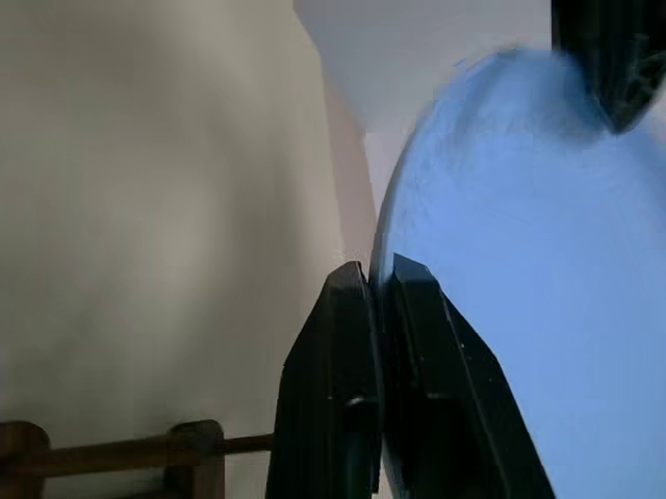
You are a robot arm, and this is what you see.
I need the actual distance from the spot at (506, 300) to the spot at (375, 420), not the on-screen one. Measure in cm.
Roughly 9.0cm.
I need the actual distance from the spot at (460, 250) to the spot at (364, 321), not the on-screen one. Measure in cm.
Roughly 6.7cm.
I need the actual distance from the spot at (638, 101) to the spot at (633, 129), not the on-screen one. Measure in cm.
Roughly 2.0cm.
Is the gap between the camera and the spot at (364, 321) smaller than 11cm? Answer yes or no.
Yes.
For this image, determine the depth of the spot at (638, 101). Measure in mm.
Roughly 146mm.
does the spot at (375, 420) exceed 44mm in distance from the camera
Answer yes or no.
Yes.
